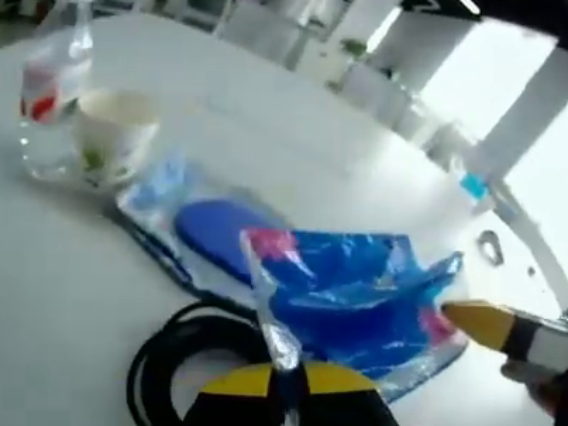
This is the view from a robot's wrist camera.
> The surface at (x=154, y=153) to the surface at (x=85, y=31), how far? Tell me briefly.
Estimated: 16.9cm.
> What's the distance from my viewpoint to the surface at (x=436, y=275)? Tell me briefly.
Looks like 16.7cm.
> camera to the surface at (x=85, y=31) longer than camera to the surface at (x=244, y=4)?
No
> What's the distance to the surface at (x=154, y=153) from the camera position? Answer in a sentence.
I'd estimate 31.0cm.
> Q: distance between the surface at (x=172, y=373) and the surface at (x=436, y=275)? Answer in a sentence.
It comes to 17.8cm.
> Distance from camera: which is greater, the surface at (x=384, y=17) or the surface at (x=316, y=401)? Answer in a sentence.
My answer is the surface at (x=384, y=17).
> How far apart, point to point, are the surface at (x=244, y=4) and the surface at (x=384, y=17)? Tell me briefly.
Close to 436.1cm.
